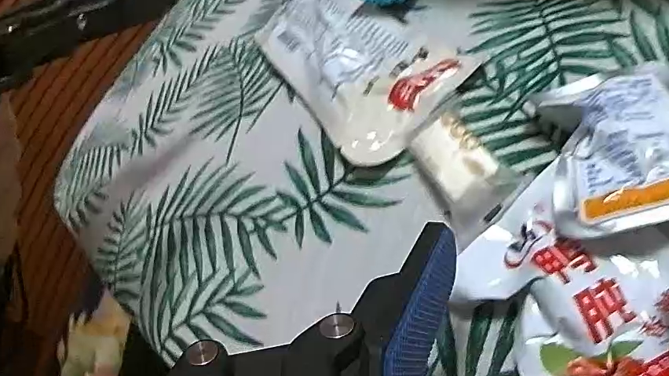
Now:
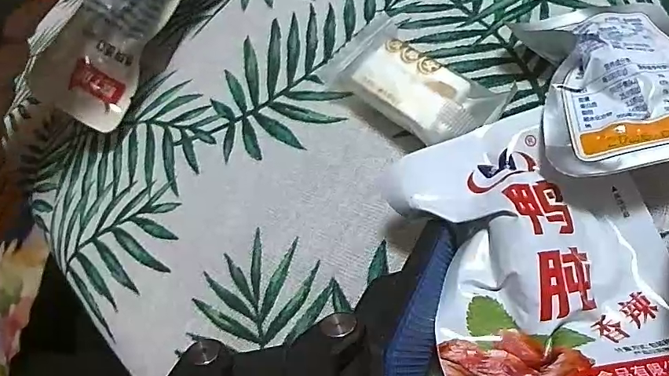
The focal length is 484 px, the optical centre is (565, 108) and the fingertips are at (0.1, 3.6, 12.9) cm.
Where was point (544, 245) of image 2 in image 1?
[576, 288]
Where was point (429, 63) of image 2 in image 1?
[470, 140]
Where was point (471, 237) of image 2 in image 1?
[522, 303]
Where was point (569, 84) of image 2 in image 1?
[579, 152]
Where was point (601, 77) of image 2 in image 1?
[605, 146]
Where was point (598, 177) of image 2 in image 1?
[599, 236]
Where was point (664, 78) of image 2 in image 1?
[658, 146]
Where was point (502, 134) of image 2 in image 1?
[523, 208]
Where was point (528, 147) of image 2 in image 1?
[541, 213]
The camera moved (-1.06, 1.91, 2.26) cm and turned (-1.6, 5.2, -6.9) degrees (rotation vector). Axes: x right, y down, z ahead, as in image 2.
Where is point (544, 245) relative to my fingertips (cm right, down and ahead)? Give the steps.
In image 1: (576, 288)
Lens distortion: too large to triangulate
Depth by eye ≈ 11.1 cm
Right of the camera = (x − centre x) × depth / focal length = (544 − 565) × 11.1 / 484 = -0.5 cm
Down from the camera = (y − centre y) × depth / focal length = (245 − 108) × 11.1 / 484 = 3.1 cm
From the fingertips = (right, down, depth) − fingertips = (-0.5, 3.1, 11.1) − (0.1, 3.6, 12.9) = (-0.6, -0.5, -1.8) cm
Would closing now pinch that exact spot? yes
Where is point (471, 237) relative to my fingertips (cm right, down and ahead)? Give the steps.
In image 1: (522, 303)
Lens distortion: too large to triangulate
Depth by eye ≈ 11.4 cm
Right of the camera ≈ -2.3 cm
Down from the camera ≈ 3.2 cm
From the fingertips = (right, down, depth) − fingertips = (-2.3, 3.2, 11.4) − (0.1, 3.6, 12.9) = (-2.4, -0.4, -1.5) cm
Would closing now pinch that exact spot? maybe
